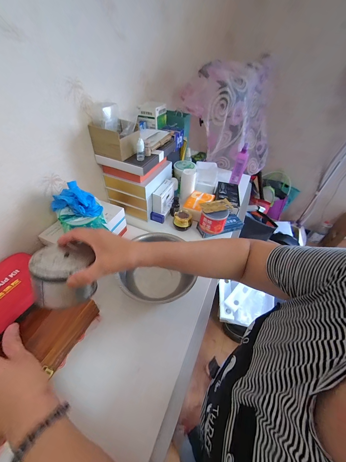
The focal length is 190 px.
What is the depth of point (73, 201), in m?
0.427
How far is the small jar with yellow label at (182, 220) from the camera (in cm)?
66.2
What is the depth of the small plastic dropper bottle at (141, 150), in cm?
54.6
